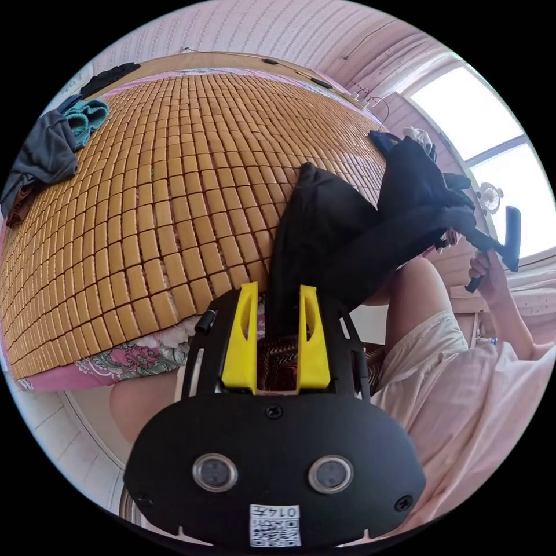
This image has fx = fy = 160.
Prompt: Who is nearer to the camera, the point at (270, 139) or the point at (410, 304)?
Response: the point at (270, 139)

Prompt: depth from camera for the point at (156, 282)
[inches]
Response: approximately 7.4 in

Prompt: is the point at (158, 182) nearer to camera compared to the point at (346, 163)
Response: yes

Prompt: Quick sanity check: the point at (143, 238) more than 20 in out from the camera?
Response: no

